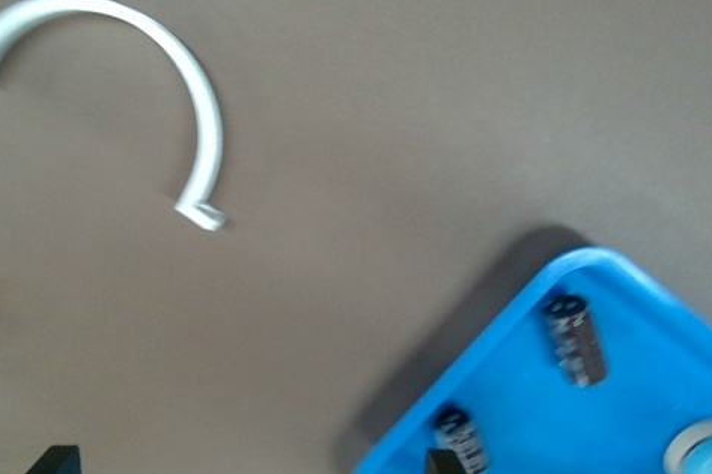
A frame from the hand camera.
Measure longest side of the black capacitor near <566, 312>. I need it in m.

0.066

Tell me which of the blue tray and the black capacitor near <566, 312> sits nearer to the lens.

black capacitor

